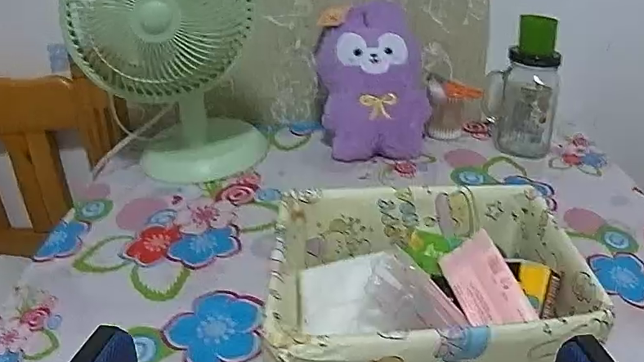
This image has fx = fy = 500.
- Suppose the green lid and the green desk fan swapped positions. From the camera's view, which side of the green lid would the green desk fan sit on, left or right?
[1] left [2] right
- [2]
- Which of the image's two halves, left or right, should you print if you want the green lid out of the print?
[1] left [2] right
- [1]
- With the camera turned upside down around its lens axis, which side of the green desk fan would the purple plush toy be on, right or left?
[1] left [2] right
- [1]
